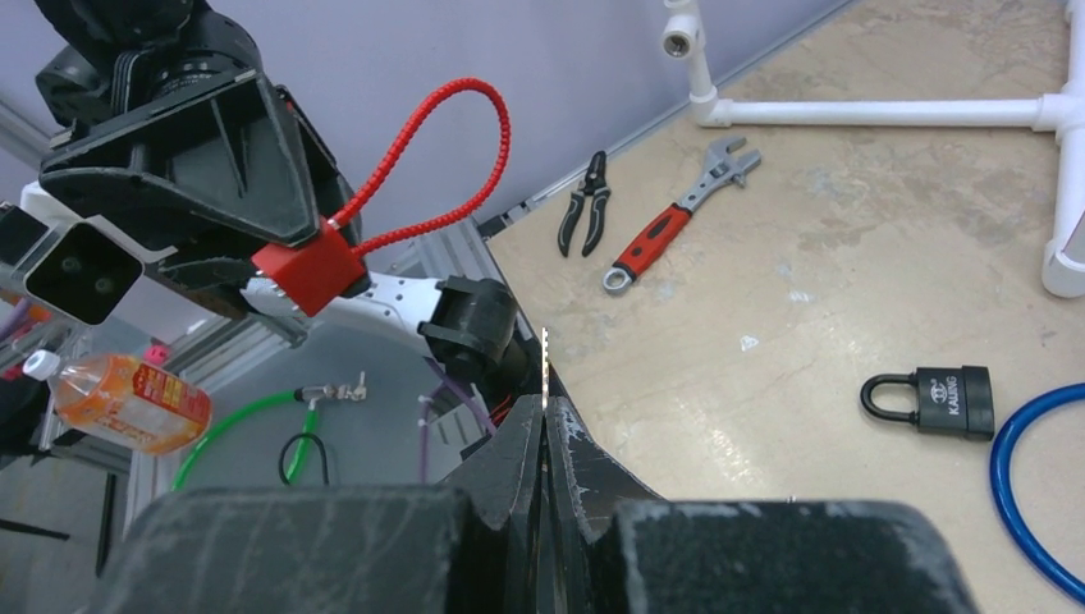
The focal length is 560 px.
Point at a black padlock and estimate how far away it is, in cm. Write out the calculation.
Pixel: (955, 412)
Endpoints: (926, 367), (926, 432)
Size in the image = 432 - 367 = 65 px
Actual size ≈ 5.3 cm
Distance from the camera = focal length * actual size / size in the image = 560 * 5.3 / 65 = 45.7 cm
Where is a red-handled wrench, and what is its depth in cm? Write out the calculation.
Pixel: (724, 169)
Endpoints: (623, 292), (734, 157)
Size in the image = sqrt((734 - 623)^2 + (292 - 157)^2) = 175 px
Actual size ≈ 21.2 cm
Distance from the camera = focal length * actual size / size in the image = 560 * 21.2 / 175 = 67.8 cm
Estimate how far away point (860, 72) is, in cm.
67.3
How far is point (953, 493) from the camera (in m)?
0.415
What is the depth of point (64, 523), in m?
2.040
